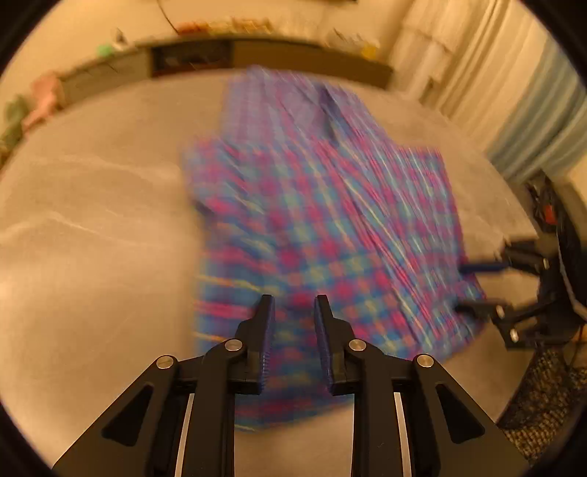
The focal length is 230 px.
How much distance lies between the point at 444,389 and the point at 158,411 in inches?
3.40

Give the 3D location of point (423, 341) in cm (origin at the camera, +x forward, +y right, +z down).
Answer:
(14.6, 10.6, 7.5)

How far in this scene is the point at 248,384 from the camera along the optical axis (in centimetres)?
6.3

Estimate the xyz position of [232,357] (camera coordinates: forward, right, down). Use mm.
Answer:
(69, -19, 38)

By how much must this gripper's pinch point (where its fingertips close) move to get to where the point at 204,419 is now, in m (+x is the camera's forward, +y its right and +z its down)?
(-0.087, -0.021, 0.010)

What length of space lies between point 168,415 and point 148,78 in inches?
61.84

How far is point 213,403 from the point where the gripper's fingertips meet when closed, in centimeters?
8.5

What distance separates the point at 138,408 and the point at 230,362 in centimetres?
3.7

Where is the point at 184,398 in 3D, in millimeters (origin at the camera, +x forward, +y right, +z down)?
(61, -37, 54)

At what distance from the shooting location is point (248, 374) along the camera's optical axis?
0.214 feet

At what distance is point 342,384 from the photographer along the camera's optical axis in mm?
62

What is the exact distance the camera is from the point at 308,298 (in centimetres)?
14.7

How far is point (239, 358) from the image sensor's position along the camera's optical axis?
70mm

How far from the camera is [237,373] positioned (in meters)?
0.07

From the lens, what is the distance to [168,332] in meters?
0.12

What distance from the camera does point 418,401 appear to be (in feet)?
0.17

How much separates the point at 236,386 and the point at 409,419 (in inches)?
2.34

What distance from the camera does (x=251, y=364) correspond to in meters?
0.07

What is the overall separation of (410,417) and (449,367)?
14.6 centimetres
